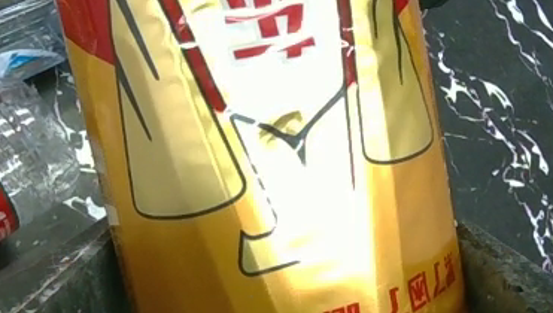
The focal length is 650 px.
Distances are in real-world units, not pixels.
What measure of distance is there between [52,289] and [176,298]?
2.0 centimetres

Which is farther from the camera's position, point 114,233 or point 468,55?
point 468,55

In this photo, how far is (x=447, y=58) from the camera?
45.8 centimetres

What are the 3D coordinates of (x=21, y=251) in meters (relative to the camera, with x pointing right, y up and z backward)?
(-0.120, -0.045, -0.308)

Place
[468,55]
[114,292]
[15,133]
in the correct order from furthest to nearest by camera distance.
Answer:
[468,55]
[15,133]
[114,292]

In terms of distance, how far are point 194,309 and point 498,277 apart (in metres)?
0.052

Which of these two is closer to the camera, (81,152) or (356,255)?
(356,255)

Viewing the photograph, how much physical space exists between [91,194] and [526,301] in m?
0.269

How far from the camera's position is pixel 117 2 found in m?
0.105

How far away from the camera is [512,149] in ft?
1.457

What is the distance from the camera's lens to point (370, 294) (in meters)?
0.108

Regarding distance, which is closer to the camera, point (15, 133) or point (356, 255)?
point (356, 255)

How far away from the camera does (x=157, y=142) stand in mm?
108

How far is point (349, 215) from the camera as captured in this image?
0.109 meters

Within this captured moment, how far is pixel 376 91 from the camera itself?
11.1cm

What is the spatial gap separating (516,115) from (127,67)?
0.405 metres

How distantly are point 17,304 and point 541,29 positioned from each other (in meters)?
0.501

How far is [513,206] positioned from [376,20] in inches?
13.68

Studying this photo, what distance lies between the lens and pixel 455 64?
460mm

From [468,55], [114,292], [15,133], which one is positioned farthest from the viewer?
[468,55]

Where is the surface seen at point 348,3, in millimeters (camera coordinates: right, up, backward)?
(12, 26, -109)

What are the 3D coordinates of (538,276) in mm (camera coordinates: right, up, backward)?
(44, -20, -105)

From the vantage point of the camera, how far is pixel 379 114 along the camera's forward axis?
111 mm
